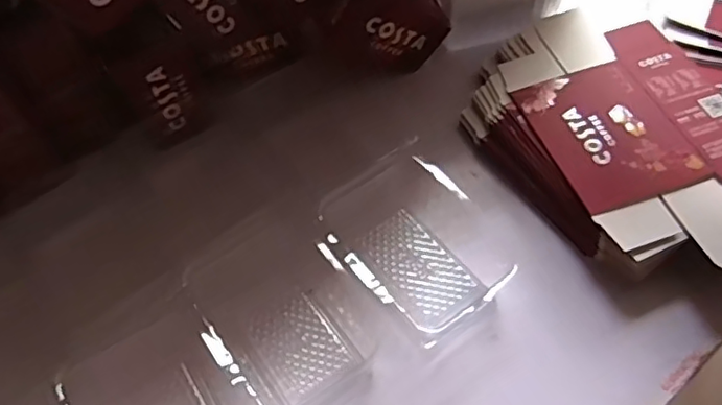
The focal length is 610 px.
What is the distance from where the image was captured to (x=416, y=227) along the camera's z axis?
16.54 inches

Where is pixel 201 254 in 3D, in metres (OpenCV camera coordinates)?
(-0.109, 0.036, 0.425)

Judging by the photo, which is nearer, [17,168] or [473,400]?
[473,400]

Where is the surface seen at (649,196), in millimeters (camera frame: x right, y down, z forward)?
(187, -4, 392)

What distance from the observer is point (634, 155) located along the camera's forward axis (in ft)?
1.334

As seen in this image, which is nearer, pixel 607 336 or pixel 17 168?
pixel 607 336

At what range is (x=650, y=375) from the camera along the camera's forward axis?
0.365 metres

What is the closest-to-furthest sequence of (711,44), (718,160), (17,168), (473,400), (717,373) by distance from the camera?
(473,400), (718,160), (17,168), (711,44), (717,373)

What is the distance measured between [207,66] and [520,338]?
328 mm

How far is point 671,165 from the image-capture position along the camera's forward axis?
0.400m

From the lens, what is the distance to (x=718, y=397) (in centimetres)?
97.6

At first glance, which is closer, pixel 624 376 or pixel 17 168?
pixel 624 376

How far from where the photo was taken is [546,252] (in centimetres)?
41.6

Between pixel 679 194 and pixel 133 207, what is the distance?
36.3 centimetres

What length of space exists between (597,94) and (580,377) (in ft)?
0.667

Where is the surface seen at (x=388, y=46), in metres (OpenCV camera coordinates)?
(0.022, -0.121, 0.483)

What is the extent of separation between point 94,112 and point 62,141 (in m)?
0.032

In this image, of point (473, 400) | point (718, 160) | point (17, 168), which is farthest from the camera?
point (17, 168)

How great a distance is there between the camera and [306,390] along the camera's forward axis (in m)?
0.367

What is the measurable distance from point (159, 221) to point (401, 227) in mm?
167

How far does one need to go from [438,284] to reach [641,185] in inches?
5.81

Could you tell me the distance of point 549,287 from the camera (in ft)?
1.307

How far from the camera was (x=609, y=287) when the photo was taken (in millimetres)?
397
